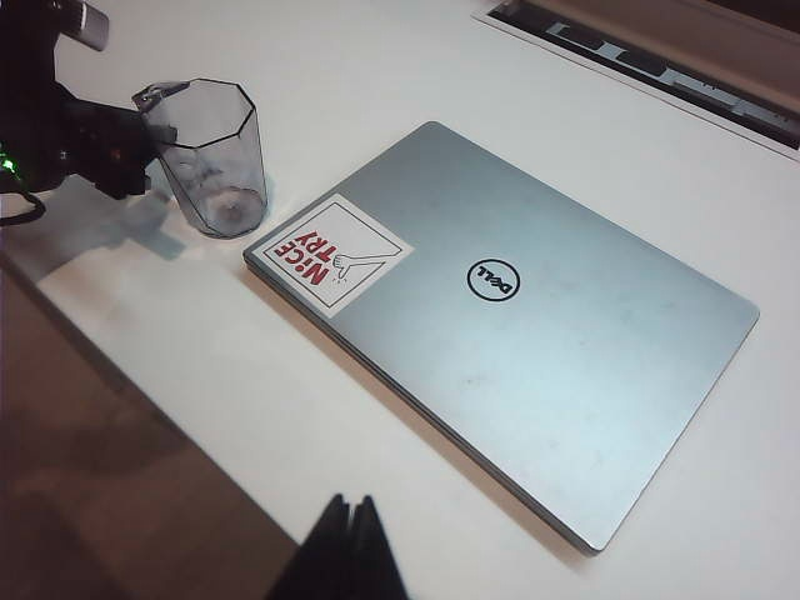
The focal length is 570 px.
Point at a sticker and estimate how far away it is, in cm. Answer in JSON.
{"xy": [331, 255], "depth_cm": 44.1}
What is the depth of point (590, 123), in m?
0.570
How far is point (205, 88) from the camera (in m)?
0.431
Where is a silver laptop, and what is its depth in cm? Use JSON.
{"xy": [559, 346], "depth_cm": 39.6}
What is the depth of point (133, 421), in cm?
119.8
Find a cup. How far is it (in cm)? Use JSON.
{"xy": [201, 121], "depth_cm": 44.4}
